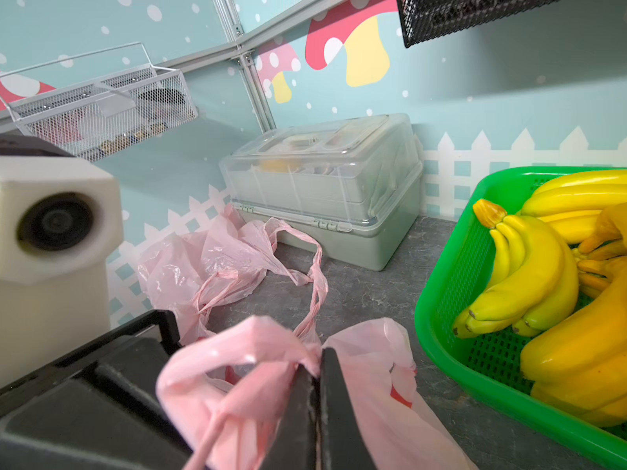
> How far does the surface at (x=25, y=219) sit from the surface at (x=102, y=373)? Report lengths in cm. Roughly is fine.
approx 6 centimetres
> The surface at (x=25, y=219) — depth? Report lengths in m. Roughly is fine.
The depth is 0.08 metres.
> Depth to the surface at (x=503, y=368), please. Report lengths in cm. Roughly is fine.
31 centimetres or so.
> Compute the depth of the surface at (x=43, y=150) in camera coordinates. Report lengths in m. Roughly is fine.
That's 0.09 metres.
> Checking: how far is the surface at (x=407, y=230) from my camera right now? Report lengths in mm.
The camera is 539 millimetres from the surface at (x=407, y=230).
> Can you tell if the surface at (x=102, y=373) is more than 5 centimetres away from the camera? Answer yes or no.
yes
